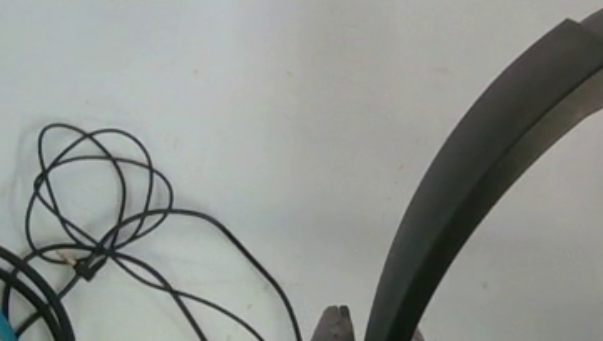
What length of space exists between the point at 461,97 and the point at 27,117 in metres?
0.355

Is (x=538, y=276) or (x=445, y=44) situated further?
(x=445, y=44)

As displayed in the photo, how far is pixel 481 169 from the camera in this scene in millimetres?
91

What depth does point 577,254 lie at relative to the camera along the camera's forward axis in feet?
1.972

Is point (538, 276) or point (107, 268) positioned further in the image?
point (538, 276)

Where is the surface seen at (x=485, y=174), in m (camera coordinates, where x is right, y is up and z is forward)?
(0.024, -0.001, 0.091)

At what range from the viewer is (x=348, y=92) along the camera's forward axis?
61.5cm

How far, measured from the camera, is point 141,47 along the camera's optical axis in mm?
582

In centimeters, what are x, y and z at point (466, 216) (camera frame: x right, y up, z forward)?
(2.2, -0.6, 9.4)

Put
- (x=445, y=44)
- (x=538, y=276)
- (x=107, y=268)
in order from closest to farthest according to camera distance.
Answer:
1. (x=107, y=268)
2. (x=538, y=276)
3. (x=445, y=44)

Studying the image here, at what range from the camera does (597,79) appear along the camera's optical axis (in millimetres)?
87

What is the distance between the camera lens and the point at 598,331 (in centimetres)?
57.0

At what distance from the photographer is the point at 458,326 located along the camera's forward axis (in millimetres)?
541

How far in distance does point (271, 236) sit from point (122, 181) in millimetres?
111

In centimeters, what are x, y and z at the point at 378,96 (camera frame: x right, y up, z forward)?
(6.8, 6.3, 62.2)

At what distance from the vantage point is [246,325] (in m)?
0.499

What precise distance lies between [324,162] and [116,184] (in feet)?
0.520

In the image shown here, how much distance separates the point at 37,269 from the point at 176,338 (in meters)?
0.098

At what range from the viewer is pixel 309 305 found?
519 mm

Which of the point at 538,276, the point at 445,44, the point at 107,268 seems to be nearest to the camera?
the point at 107,268

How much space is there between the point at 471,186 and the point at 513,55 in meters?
0.635

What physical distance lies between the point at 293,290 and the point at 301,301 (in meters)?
0.010
